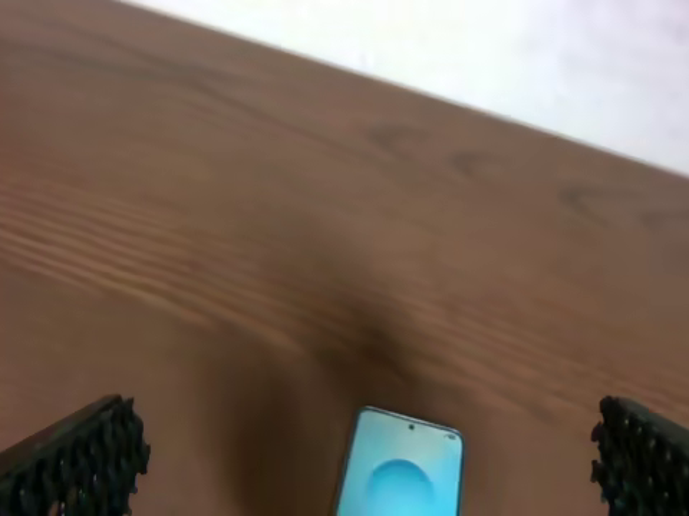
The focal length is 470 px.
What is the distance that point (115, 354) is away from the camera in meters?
0.291

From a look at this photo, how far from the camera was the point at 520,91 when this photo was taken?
49.4 cm

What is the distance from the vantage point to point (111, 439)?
88 millimetres

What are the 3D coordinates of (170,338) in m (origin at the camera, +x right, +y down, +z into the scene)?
(-0.109, 0.051, 0.302)

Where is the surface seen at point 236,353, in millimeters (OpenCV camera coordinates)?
(-69, 61, 303)

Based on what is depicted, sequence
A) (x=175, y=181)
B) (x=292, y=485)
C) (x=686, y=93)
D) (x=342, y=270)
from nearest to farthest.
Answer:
(x=292, y=485) → (x=342, y=270) → (x=175, y=181) → (x=686, y=93)

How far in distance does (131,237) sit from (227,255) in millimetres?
68

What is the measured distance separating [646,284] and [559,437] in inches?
7.40

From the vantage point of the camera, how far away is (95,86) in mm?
436

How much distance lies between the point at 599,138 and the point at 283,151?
1.172 feet

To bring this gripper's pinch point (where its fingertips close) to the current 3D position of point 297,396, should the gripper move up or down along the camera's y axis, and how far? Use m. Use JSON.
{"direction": "down", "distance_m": 0.052}

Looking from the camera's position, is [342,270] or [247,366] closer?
[247,366]

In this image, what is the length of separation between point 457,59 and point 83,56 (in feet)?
1.211

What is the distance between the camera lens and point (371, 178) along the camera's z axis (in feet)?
1.386

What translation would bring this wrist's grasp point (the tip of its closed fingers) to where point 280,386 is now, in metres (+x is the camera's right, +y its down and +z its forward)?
(-0.045, 0.046, 0.199)

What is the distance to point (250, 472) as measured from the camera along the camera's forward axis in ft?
0.860

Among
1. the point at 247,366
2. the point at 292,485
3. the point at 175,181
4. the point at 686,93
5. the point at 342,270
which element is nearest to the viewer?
the point at 292,485

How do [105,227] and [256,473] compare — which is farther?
[105,227]

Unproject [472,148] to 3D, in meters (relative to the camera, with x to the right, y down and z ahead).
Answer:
(0.134, -0.114, 0.476)

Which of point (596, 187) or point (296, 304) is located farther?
point (596, 187)

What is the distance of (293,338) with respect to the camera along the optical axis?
0.315 metres

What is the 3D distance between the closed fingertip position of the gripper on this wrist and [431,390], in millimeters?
225

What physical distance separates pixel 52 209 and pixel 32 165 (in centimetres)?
5.0

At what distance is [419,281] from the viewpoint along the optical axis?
360 mm

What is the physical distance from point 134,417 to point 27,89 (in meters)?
0.432

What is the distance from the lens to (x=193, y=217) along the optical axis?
0.364 metres

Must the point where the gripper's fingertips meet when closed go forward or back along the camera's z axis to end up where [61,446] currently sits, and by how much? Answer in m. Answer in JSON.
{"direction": "back", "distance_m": 0.019}
